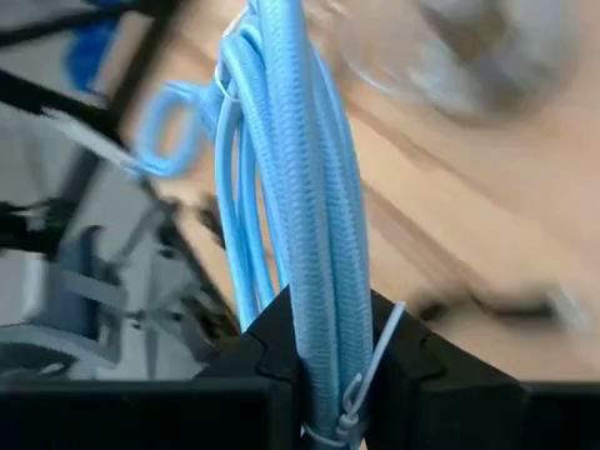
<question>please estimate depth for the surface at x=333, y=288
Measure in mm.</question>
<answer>About 71 mm.</answer>
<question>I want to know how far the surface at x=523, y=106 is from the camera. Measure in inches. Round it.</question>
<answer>About 11 in.</answer>
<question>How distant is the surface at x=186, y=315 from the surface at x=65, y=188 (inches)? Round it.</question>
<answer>About 19 in.</answer>
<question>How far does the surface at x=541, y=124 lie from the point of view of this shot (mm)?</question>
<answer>About 260 mm.</answer>
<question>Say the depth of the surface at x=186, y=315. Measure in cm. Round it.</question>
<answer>About 38 cm.</answer>
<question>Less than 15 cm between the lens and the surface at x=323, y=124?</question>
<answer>Yes.</answer>
